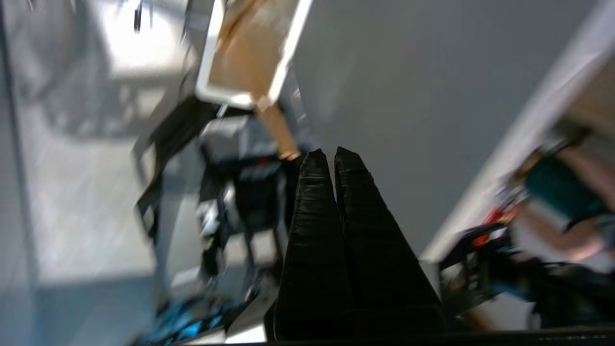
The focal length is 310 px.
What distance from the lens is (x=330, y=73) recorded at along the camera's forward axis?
0.336 meters

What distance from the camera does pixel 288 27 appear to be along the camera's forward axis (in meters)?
0.299

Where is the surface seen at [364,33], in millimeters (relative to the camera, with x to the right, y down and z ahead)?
(54, -138, 297)

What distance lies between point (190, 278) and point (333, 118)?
76.5cm

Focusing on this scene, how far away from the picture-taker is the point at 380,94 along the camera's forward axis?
0.922 feet

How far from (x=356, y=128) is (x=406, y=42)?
0.288ft

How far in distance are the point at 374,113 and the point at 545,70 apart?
13.5 cm

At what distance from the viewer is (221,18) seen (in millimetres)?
274

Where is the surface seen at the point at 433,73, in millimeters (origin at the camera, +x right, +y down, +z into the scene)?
(97, -79, 237)

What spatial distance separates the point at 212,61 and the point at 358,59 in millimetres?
139

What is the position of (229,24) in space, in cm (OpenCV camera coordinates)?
(-7.0, -13.8, 28.0)

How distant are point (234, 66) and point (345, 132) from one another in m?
0.126

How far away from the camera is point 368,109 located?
293mm

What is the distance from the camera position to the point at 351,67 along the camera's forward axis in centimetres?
31.1

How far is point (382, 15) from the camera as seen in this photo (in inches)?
10.92

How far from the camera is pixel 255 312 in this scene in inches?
16.70

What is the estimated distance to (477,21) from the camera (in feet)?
0.673

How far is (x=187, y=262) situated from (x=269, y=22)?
75.7 cm
